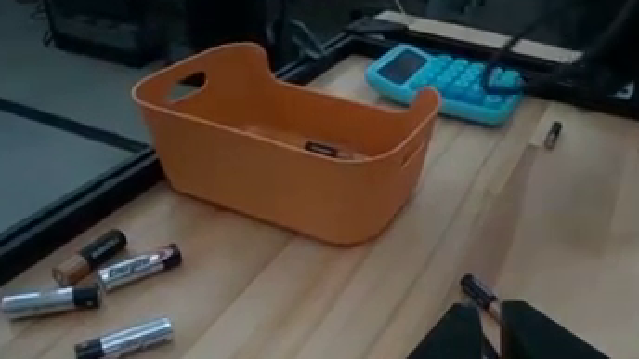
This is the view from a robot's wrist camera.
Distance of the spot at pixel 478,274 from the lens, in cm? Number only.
40.0
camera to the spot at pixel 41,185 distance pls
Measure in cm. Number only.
206.5
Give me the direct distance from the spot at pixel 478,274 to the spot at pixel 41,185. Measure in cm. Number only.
192.4
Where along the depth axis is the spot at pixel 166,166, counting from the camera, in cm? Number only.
46.9
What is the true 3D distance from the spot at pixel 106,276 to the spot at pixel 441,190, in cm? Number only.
25.4
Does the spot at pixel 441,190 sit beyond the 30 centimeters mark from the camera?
Yes
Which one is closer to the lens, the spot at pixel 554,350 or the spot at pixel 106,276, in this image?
spot at pixel 554,350
